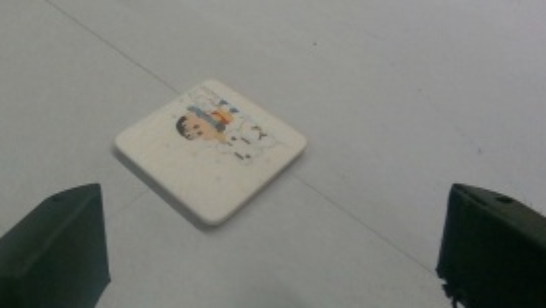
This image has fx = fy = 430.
Relative to the camera, the point at column 298, row 297 sits at a depth of 0.14 metres.
Relative to the camera, the tile near column 212, row 149 sits at a depth of 0.17 metres.
Relative to the camera, the point at column 338, row 297 sits at a depth of 0.14 metres.
Relative to the camera, the point at column 62, row 54 sits at a depth of 0.21 metres.
Relative to the camera, the point at column 365, row 176 sits at a depth of 0.18 metres.
Relative to the camera, the point at column 20, row 196 sits at a depth of 0.15 metres.
In this image, the depth of the point at column 544, row 85 is roughly 0.23 metres.
Between the point at column 298, row 297 and the tile near column 212, row 149, the distance is 0.07 metres.
